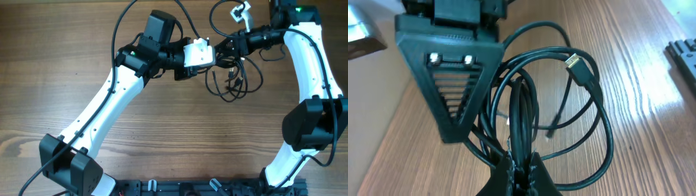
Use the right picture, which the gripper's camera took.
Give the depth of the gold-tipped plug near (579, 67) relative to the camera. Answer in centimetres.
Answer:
Its depth is about 13.7 cm.
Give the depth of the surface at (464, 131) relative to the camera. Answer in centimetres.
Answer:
Its depth is about 12.9 cm.
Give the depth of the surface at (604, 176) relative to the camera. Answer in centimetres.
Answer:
Its depth is about 31.3 cm.
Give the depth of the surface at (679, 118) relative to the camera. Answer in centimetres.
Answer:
Its depth is about 34.0 cm.
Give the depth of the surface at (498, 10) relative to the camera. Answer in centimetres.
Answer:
Its depth is about 11.0 cm.
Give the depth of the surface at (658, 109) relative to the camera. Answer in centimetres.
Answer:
Its depth is about 35.8 cm.
